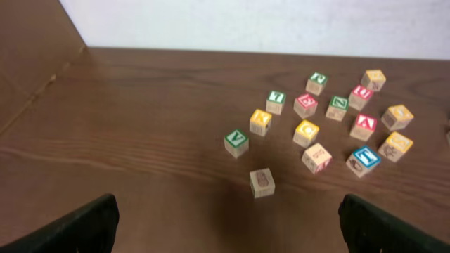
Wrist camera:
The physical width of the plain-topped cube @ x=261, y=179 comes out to 1.3 inches.
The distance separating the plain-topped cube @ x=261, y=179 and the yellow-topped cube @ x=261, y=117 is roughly 4.6 inches.
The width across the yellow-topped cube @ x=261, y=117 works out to 1.4 inches.
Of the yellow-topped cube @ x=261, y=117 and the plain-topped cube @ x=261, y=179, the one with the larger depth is the yellow-topped cube.
